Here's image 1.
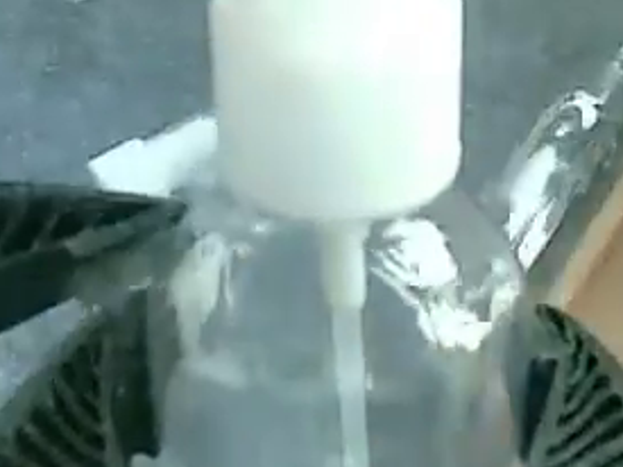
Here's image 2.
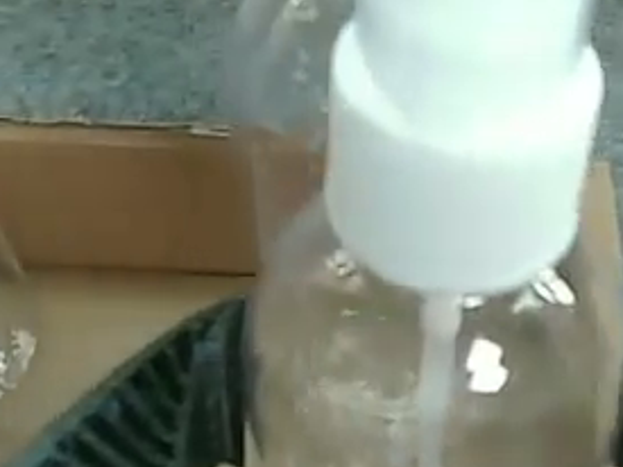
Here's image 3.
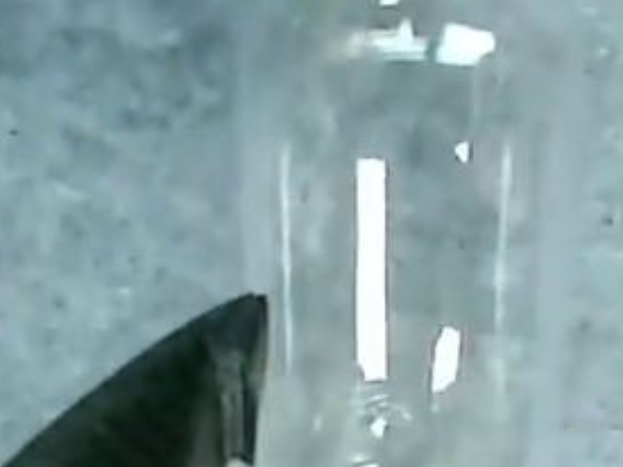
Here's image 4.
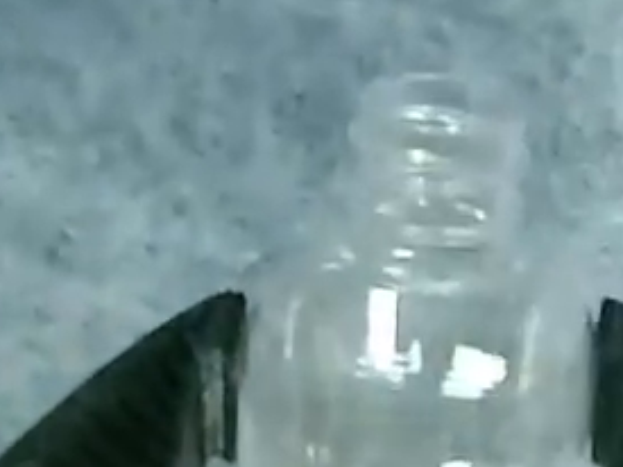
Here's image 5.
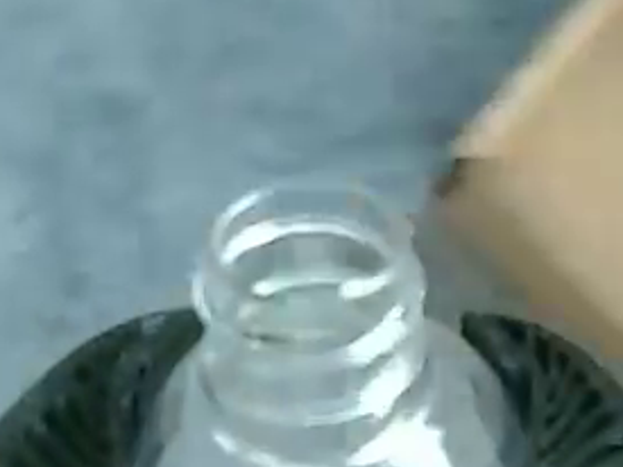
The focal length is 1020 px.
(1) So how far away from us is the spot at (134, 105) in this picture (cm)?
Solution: 23.8 centimetres from the camera.
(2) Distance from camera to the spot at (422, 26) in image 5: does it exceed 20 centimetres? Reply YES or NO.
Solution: YES.
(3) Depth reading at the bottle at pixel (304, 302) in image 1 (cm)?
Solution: Its depth is about 11.1 centimetres.
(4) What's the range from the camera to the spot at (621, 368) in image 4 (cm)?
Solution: Somewhere near 11.3 centimetres.
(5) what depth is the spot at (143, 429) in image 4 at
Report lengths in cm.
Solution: Around 10.5 centimetres.
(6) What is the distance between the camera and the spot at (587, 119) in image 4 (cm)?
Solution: That's 12.4 centimetres.
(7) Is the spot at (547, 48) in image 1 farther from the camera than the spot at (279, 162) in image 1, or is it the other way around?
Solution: the spot at (547, 48) in image 1
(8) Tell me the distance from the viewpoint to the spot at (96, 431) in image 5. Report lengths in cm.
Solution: I'd estimate 10.3 centimetres.
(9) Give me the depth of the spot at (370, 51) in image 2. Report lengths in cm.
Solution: Looks like 7.5 centimetres.
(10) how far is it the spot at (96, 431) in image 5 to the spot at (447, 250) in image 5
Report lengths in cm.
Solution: roughly 14.2 centimetres
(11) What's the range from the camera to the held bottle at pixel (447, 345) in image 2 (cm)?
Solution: It's 9.2 centimetres away.
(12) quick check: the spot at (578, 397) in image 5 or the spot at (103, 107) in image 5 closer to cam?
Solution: The spot at (578, 397) in image 5 sits closer.
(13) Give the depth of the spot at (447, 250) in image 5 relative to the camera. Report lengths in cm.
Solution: I'd say 23.4 centimetres.
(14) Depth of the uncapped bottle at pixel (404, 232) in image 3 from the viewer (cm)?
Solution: The camera is 15.1 centimetres from the uncapped bottle at pixel (404, 232) in image 3.
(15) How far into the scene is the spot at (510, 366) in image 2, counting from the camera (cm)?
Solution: Estimated at 9.4 centimetres.
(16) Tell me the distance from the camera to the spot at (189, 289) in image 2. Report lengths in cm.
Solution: Roughly 21.0 centimetres from the viewpoint.
